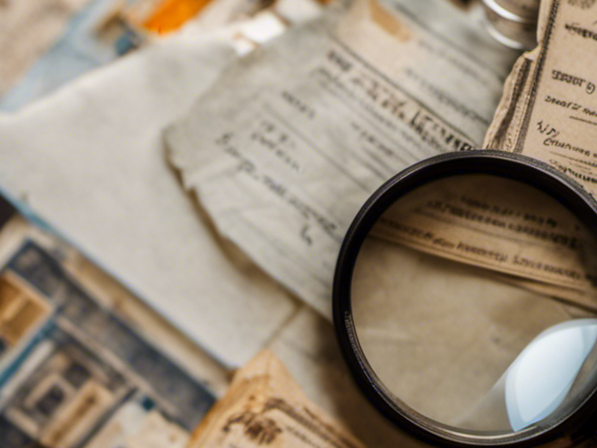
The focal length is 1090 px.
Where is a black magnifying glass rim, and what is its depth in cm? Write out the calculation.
Location: (550, 190)
Edges: (428, 158), (540, 443)
Size in the image = sqrt((540 - 428)^2 + (443 - 158)^2) = 306 px
True size: about 7.6 cm
Depth = focal length * true size / size in the image = 1090 * 7.6 / 306 = 27.1 cm
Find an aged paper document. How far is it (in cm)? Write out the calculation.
Location: (334, 121)
Edges: (214, 222), (465, 16)
Size in the image = sqrt((465 - 214)^2 + (222 - 16)^2) = 325 px
True size: about 9.3 cm
Depth = focal length * true size / size in the image = 1090 * 9.3 / 325 = 31.2 cm
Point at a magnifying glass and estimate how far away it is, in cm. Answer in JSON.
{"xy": [548, 358], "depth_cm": 27.9}
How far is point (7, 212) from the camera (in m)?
0.32
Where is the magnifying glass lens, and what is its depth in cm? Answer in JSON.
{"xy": [484, 306], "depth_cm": 28.9}
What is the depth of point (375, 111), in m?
0.31
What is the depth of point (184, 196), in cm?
31.6
